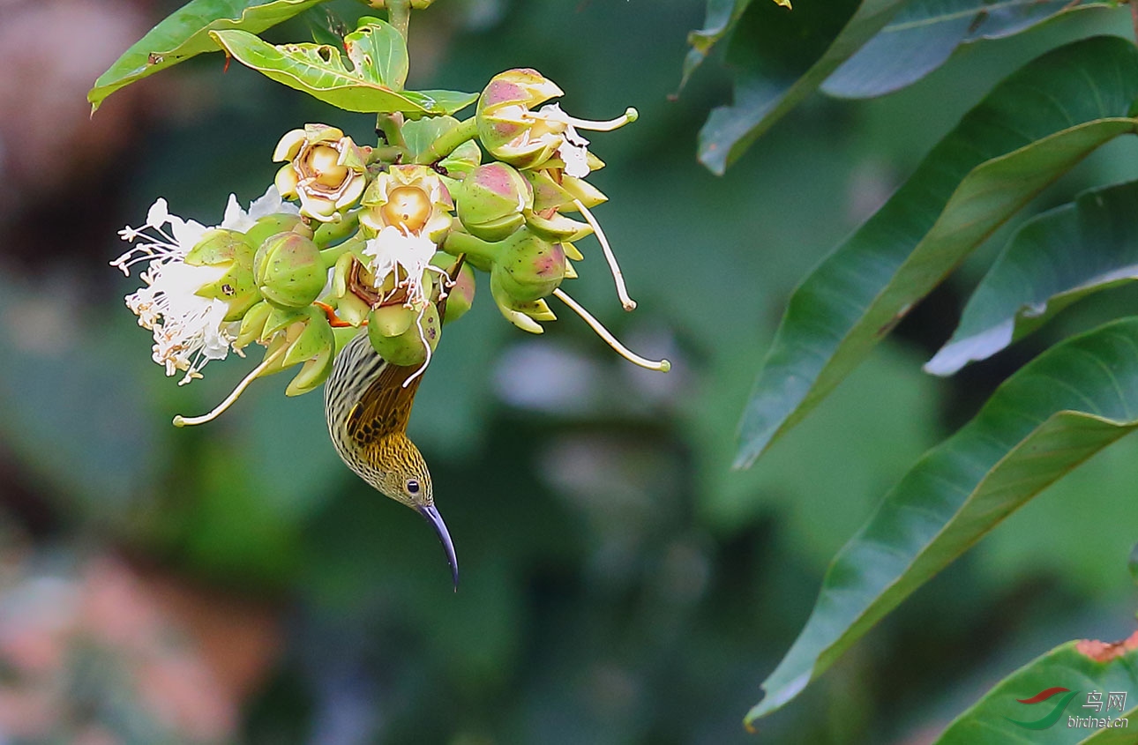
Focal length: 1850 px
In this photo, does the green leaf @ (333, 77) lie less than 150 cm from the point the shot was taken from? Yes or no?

Yes

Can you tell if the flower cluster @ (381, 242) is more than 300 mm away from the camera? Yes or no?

Yes

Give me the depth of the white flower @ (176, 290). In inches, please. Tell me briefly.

The white flower @ (176, 290) has a depth from the camera of 31 in.

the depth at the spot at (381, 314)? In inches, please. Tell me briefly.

Measured from the camera, the spot at (381, 314) is 29 in away.

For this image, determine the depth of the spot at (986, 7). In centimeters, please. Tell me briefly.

Seen from the camera, the spot at (986, 7) lies at a depth of 105 cm.

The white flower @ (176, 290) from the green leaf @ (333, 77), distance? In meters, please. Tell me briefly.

Measured point to point, the white flower @ (176, 290) and the green leaf @ (333, 77) are 0.13 m apart.

